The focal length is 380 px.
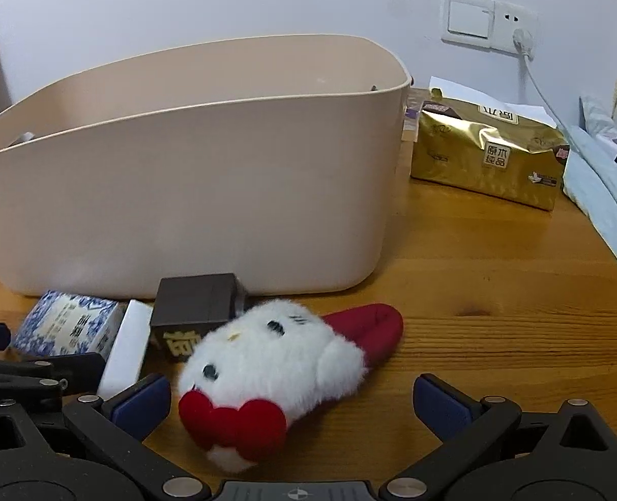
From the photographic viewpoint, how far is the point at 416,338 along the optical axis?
194 mm

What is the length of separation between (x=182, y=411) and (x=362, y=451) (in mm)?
79

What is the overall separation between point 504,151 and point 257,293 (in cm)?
22.0

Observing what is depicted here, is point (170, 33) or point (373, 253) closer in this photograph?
point (373, 253)

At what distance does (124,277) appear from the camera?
19.4cm

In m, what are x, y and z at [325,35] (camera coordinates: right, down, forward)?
(0.015, -0.181, 0.282)

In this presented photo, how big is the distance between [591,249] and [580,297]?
0.235ft

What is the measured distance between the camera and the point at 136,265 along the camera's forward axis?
187 millimetres

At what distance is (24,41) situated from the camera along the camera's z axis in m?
0.470

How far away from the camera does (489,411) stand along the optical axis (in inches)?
3.14

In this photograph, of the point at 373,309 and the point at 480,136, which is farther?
the point at 480,136

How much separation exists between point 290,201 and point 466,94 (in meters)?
0.254

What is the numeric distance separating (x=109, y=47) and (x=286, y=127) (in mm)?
579

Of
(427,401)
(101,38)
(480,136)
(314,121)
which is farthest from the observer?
(101,38)

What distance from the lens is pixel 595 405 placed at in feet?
0.494

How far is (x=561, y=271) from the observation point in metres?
0.231

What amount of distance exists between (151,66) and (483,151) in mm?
295

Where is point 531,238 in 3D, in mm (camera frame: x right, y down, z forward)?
(174, -13, 260)

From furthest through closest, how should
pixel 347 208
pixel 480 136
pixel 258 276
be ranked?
1. pixel 480 136
2. pixel 258 276
3. pixel 347 208

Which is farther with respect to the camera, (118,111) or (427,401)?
(118,111)

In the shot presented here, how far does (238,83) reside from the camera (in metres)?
0.310

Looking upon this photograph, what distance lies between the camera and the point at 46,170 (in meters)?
0.141

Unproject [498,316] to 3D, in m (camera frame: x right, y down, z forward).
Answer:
(0.113, 0.037, 0.203)
